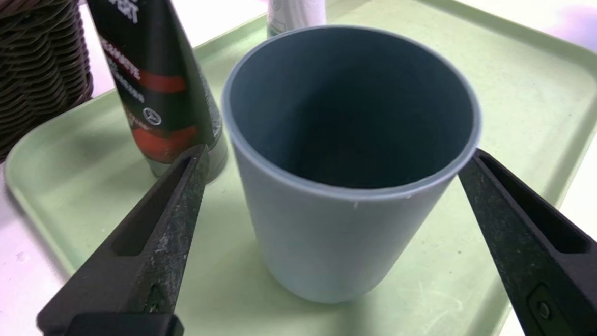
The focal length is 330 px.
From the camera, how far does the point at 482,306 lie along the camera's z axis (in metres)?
0.158

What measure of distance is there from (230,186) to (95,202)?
0.076 metres

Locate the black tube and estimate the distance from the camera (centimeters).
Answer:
[152,83], 13.1 centimeters

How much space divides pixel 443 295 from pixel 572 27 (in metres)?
0.326

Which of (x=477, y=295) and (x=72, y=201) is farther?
(x=72, y=201)

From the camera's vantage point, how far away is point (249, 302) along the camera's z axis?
0.518 feet

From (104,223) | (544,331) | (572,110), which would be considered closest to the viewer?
(544,331)

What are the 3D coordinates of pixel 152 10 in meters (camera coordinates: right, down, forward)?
(-0.048, -0.052, 0.107)

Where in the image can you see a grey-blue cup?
(336, 235)

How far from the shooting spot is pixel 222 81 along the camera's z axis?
0.829 ft

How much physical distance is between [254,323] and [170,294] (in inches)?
3.16

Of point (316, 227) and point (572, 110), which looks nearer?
point (316, 227)

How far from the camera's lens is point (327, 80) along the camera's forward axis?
0.123m

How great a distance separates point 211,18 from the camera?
31.7 centimetres

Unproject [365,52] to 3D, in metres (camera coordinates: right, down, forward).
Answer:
(0.023, -0.040, 0.114)

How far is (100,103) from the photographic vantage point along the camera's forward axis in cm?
22.4

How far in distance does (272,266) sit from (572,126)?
23.8cm

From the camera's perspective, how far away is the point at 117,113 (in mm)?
229

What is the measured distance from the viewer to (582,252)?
0.240 feet
